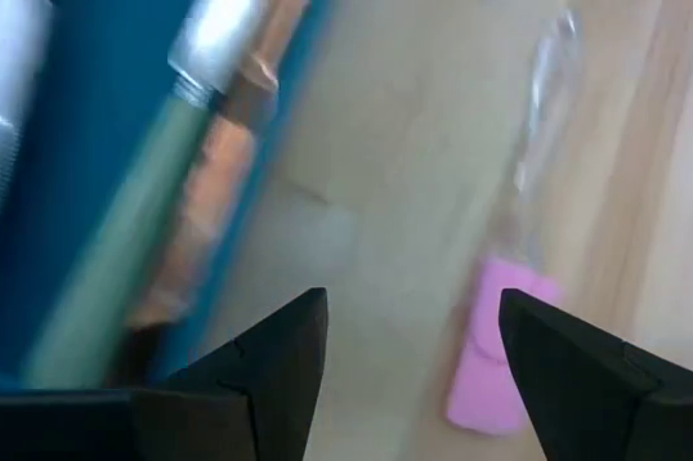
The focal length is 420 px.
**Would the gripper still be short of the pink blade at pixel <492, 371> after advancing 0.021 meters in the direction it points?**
yes

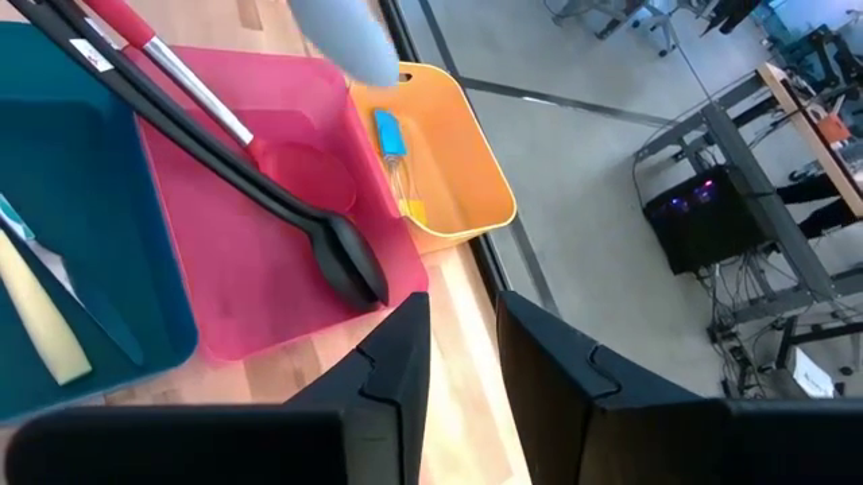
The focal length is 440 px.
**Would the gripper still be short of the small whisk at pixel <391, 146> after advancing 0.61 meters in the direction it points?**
no

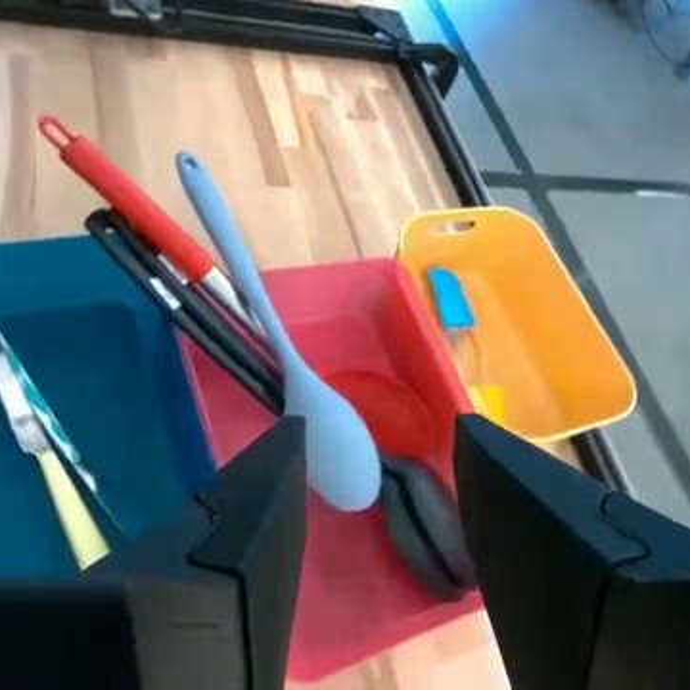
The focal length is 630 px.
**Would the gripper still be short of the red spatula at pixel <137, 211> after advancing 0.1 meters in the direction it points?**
yes

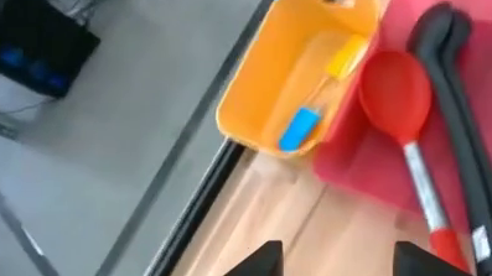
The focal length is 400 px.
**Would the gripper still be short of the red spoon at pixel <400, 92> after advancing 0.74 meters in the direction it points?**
no

